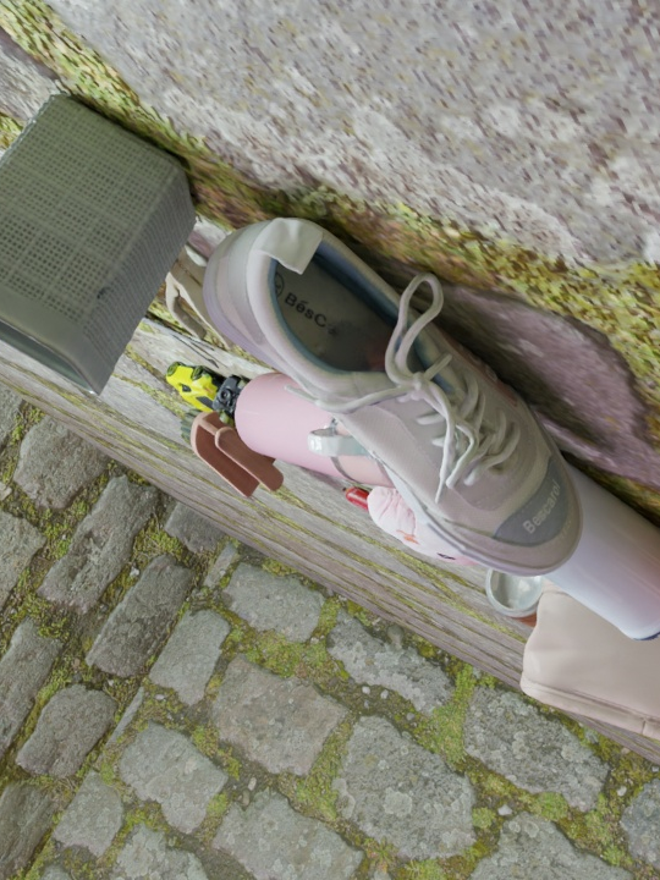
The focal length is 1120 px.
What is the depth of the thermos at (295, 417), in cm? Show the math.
Edges: (261, 374), (385, 487)
Actual size parallel to the image plane ≈ 11.5 cm
Size in pixels = √((385 − 261)² + (487 − 374)²) = 168 px
Distance from the camera = focal length × actual size ÷ size in pixels = 1120 × 11.5 ÷ 168 = 76.7 cm
